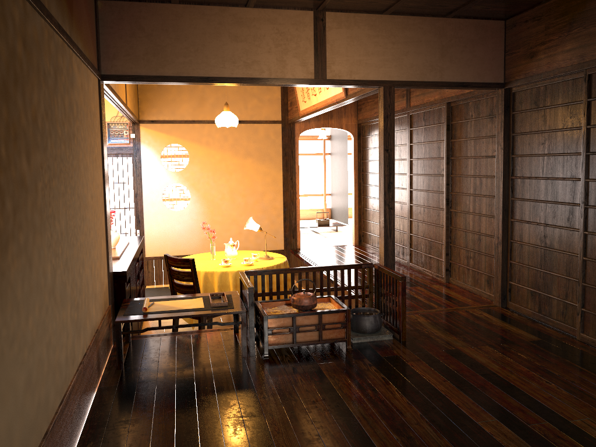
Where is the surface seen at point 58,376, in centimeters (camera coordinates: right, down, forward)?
(-106, 74, 228)

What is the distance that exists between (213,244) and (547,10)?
13.4ft

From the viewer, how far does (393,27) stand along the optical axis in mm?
4352

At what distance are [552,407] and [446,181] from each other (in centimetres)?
320

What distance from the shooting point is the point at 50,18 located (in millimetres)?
2321

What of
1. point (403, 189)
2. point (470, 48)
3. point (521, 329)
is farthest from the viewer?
point (403, 189)

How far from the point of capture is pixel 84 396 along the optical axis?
2.78 metres

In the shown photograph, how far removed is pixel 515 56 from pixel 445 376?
2.83m

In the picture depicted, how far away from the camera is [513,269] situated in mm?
4710

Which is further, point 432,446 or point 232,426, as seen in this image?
point 232,426

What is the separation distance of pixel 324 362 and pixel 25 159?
236 centimetres

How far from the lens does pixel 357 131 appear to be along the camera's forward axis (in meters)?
8.42

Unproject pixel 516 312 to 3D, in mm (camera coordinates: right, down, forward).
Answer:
(1966, 933, 4640)

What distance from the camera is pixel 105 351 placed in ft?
11.7

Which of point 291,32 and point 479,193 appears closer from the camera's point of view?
point 291,32

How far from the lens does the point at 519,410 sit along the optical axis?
281 cm

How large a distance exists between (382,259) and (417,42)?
6.20ft

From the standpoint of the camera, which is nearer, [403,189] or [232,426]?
[232,426]

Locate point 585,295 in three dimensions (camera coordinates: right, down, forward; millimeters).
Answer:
(2126, 641, 3810)

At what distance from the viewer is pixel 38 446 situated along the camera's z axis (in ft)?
6.34

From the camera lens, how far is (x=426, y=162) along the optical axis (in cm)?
618

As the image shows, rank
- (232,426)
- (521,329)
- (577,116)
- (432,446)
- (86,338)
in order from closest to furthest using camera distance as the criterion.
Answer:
(432,446), (232,426), (86,338), (577,116), (521,329)

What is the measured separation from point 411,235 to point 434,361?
3.22m
